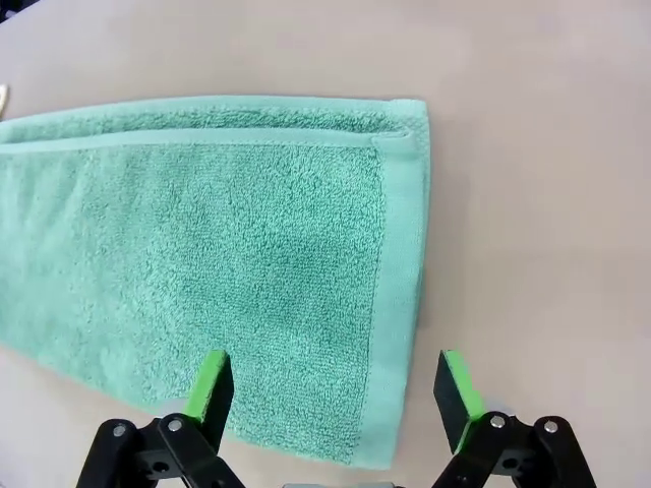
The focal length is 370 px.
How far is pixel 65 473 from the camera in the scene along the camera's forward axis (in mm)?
270

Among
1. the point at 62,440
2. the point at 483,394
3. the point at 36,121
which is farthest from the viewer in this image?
the point at 62,440

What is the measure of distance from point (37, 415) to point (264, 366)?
0.935 feet

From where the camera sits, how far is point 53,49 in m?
0.184

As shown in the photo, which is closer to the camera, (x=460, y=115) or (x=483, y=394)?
(x=460, y=115)

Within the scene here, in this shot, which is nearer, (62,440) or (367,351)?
(367,351)

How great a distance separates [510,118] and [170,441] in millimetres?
177

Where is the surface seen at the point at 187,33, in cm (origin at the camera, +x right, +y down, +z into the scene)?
(-7.6, -11.9, 16.5)

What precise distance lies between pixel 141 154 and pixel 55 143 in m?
0.085

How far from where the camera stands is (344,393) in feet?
0.582

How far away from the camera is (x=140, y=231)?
186 mm

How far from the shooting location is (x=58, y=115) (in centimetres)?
19.0

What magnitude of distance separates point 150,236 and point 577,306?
0.738ft

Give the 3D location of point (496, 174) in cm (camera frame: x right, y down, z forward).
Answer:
(7.5, -3.5, 15.1)

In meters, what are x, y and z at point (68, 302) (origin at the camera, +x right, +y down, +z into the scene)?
(-0.175, 0.033, 0.205)

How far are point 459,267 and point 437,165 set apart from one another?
0.047 metres

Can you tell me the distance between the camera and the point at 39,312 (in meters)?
0.215

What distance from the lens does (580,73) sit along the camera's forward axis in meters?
0.133

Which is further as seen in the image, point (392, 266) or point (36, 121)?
point (36, 121)

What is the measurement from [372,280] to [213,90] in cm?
12.2

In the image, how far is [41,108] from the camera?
19.3cm

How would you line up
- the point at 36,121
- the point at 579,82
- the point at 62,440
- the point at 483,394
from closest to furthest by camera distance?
the point at 579,82 → the point at 483,394 → the point at 36,121 → the point at 62,440

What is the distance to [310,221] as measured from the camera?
0.535 ft
